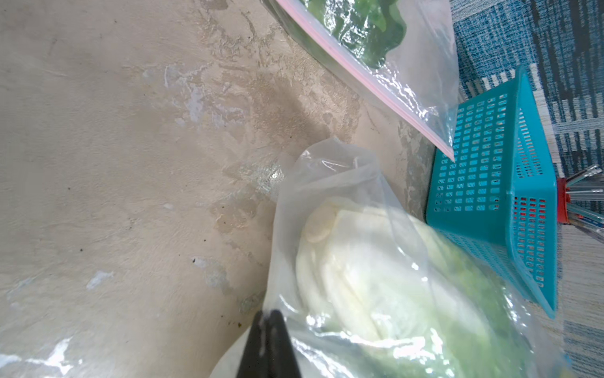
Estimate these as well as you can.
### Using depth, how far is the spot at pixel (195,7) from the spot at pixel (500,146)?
395 mm.

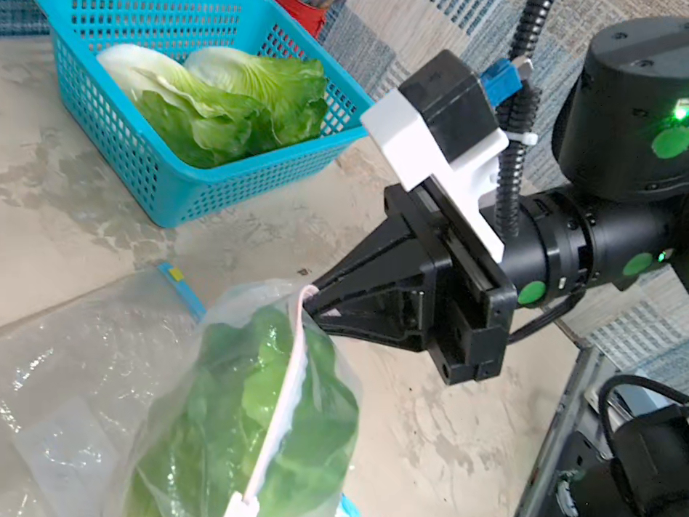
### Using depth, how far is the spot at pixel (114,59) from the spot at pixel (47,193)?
138 mm.

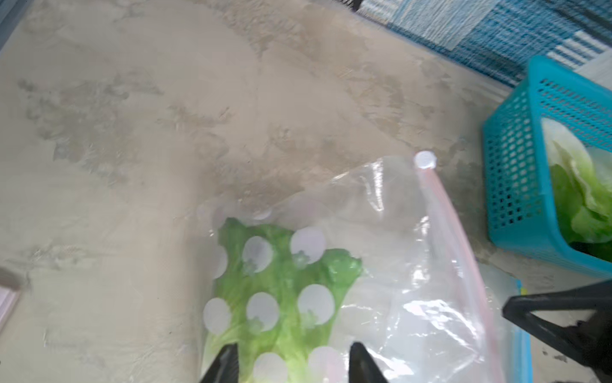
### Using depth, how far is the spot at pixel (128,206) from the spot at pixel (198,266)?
88 mm.

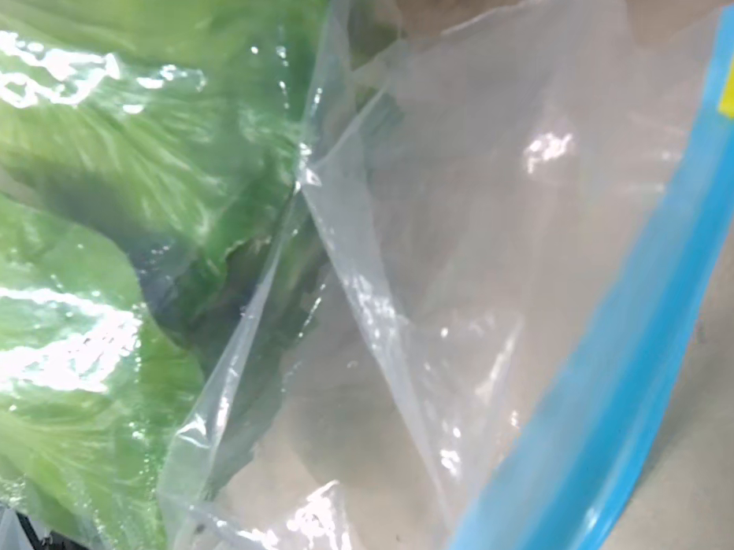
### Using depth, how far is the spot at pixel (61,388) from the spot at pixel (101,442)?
17 mm.

